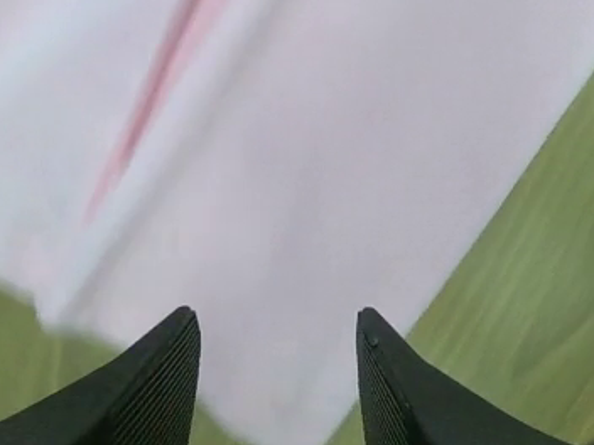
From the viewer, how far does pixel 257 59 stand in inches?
8.99

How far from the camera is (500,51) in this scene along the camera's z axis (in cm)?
22.2

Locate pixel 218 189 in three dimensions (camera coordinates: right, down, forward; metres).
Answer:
(-0.028, -0.012, 0.237)

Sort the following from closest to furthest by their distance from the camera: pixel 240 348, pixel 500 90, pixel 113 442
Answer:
pixel 113 442 < pixel 500 90 < pixel 240 348

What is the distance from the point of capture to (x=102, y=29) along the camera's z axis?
231 millimetres

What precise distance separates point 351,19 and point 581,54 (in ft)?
0.26

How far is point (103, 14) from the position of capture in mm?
230

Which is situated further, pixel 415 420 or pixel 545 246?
pixel 545 246

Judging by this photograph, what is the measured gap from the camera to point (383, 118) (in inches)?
9.01

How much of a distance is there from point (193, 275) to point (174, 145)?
48 millimetres

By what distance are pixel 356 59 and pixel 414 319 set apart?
9.5 cm

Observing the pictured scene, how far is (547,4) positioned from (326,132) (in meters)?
0.08

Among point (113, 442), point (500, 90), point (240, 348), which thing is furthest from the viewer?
point (240, 348)

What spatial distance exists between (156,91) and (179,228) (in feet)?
0.16

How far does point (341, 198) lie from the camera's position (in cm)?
23.5

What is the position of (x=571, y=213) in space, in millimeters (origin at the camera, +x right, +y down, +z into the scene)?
(96, -3, 230)

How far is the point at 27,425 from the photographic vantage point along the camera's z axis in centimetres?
8.1

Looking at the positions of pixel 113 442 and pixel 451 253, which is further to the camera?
pixel 451 253

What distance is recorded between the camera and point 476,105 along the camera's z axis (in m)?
0.23

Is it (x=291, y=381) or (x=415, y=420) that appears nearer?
(x=415, y=420)

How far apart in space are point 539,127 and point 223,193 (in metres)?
0.11

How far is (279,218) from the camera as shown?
23.7 cm

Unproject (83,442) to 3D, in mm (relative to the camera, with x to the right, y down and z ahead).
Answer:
(-24, 25, 75)
